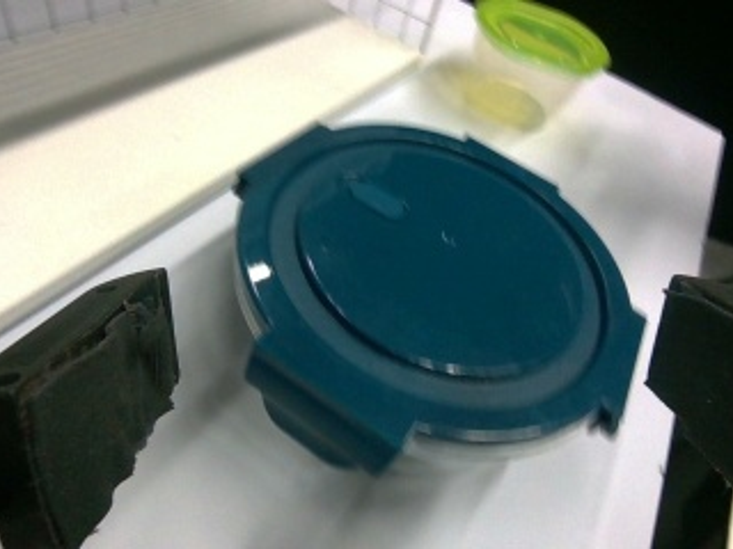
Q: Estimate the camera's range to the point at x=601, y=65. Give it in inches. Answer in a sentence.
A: The point at x=601, y=65 lies at roughly 13.9 inches from the camera.
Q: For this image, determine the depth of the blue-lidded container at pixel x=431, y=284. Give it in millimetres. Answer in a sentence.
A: The blue-lidded container at pixel x=431, y=284 is at a depth of 168 millimetres.
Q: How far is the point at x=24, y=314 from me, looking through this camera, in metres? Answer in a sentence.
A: In camera coordinates, the point at x=24, y=314 has a depth of 0.193 metres.
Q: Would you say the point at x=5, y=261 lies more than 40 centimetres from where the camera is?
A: No.
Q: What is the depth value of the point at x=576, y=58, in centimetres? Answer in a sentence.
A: Measured from the camera, the point at x=576, y=58 is 36.4 centimetres away.
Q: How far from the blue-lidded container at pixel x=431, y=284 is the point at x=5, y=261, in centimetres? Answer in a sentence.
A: The point at x=5, y=261 and the blue-lidded container at pixel x=431, y=284 sit about 16.9 centimetres from each other.
